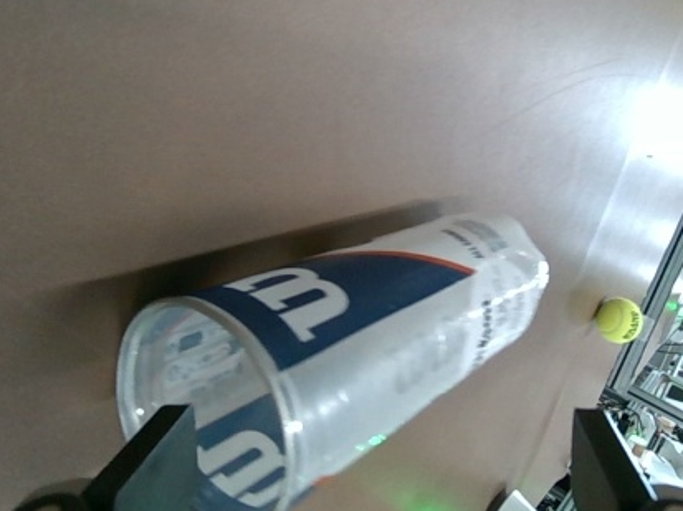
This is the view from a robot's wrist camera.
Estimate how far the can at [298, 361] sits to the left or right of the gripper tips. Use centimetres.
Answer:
2.7 cm to the left.
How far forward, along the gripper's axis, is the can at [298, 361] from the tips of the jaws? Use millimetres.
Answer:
27 mm.
